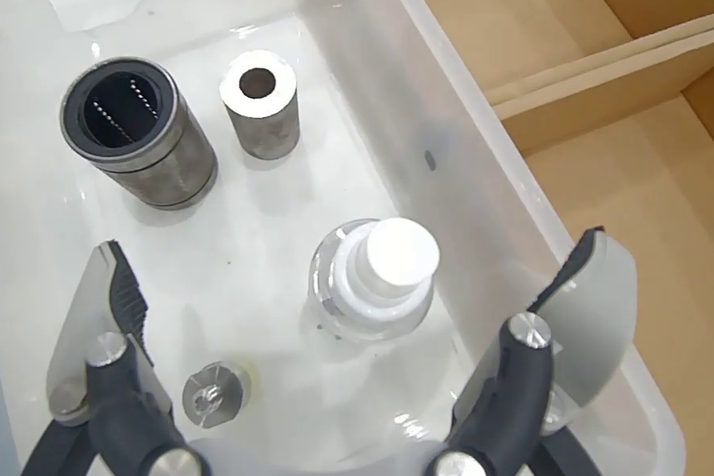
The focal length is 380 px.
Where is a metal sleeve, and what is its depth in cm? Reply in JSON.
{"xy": [260, 114], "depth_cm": 18.4}
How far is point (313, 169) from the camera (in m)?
0.231
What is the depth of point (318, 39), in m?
0.253
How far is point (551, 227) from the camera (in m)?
0.121
